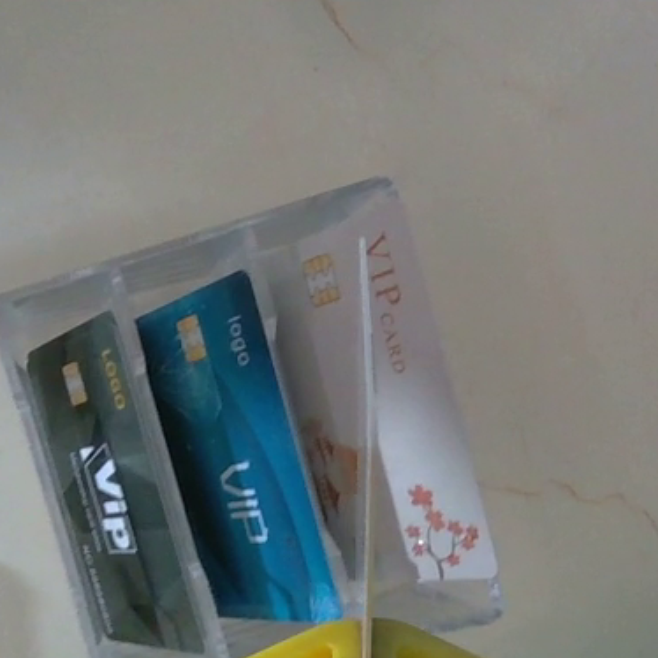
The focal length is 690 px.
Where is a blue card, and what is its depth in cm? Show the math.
Location: (217, 393)
Endpoints: (190, 295), (280, 620)
Span in the image = √((280 - 190)² + (620 - 295)²) = 337 px
Real span ≈ 8.3 cm
Depth = focal length · real span / span in the image = 690 · 8.3 / 337 = 17.0 cm
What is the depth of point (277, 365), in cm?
15.6
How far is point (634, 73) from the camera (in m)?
0.21
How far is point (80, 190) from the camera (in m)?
0.21
